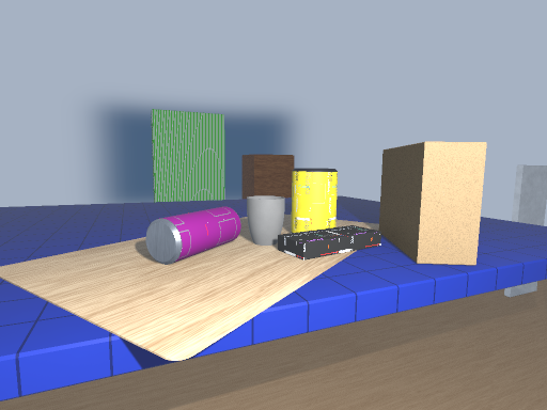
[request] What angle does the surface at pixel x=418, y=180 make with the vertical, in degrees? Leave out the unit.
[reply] 0
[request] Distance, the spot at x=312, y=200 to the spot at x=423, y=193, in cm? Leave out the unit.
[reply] 17
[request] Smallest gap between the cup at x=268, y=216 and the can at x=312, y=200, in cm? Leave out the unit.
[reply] 4
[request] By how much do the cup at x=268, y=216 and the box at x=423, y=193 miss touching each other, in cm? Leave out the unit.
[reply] 16
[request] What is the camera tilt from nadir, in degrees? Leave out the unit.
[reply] 83
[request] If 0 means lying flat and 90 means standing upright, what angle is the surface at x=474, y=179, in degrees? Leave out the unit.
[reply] 90
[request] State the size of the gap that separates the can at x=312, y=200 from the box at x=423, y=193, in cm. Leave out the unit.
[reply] 8
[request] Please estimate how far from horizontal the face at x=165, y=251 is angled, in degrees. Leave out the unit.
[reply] 90
